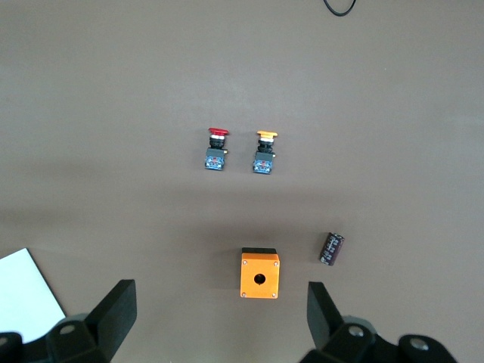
The orange box at x=259, y=262 — how wide is it in reality?
(A) 70 millimeters
(B) 47 millimeters
(C) 32 millimeters
Answer:
A
